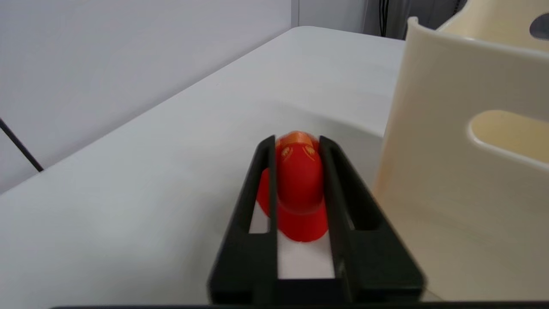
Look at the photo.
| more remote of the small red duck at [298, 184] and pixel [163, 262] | pixel [163, 262] |
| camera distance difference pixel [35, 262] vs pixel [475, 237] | 6.2 centimeters |
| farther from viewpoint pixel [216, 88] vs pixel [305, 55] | pixel [305, 55] |
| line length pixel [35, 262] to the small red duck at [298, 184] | 17.6 centimeters |
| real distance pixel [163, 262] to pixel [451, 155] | 16.1 centimeters |
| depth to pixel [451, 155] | 9.6 centimeters |
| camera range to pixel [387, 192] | 12.9 centimeters |
